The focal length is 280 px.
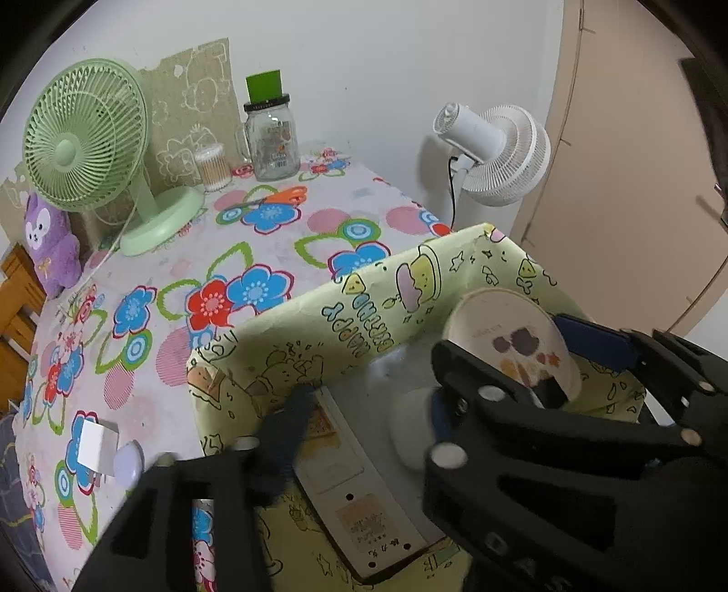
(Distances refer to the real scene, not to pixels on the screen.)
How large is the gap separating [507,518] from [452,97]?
32.70 inches

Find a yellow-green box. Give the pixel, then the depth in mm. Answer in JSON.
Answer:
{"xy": [319, 328], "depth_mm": 138}

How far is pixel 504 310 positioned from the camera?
129 mm

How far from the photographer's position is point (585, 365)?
12.6cm

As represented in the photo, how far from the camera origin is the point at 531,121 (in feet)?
1.400

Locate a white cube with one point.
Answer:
[96, 444]

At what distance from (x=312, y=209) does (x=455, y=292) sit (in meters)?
0.235

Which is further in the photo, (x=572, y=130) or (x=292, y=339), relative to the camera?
(x=572, y=130)

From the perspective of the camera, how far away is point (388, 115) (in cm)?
53.0

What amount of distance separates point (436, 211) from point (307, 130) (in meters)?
0.529

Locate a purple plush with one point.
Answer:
(50, 246)

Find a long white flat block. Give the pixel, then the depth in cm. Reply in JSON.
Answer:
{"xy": [351, 483], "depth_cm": 13.9}

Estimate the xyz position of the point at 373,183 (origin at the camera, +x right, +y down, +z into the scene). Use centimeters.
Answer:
(0.9, -19.9, 38.1)

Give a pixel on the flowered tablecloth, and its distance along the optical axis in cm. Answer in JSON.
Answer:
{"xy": [191, 255], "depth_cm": 29.8}

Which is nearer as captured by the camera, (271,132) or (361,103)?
(271,132)

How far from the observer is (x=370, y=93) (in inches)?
18.39

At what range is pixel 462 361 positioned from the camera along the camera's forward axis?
0.305 feet

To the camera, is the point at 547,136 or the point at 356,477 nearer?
the point at 356,477

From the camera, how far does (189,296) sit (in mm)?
259

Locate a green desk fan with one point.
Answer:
[87,137]

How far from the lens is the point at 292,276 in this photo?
270 millimetres

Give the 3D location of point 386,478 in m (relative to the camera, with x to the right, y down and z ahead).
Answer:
(0.012, 0.096, 0.149)

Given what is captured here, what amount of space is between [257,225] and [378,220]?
15.4 cm
